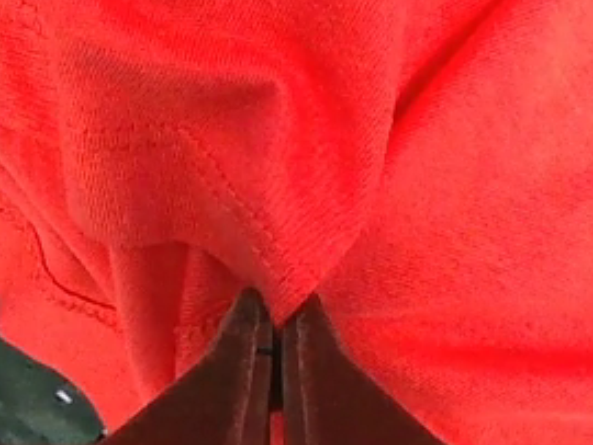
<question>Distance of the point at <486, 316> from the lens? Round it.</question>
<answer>14cm or so.</answer>
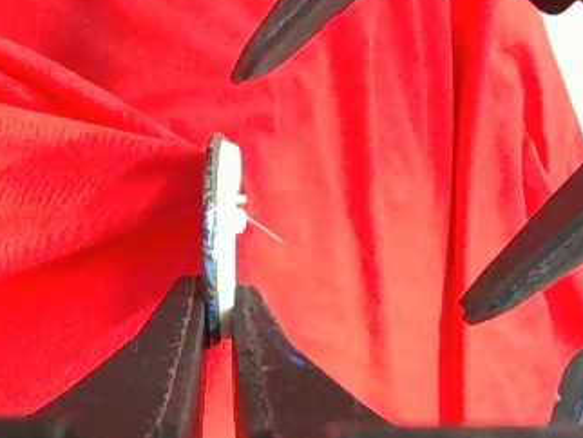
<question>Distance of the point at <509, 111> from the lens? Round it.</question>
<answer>41cm or so.</answer>
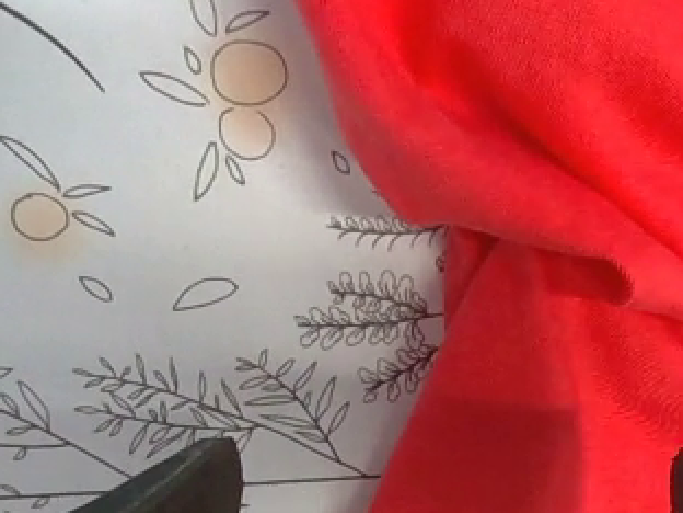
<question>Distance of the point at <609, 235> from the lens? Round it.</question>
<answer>14cm or so.</answer>
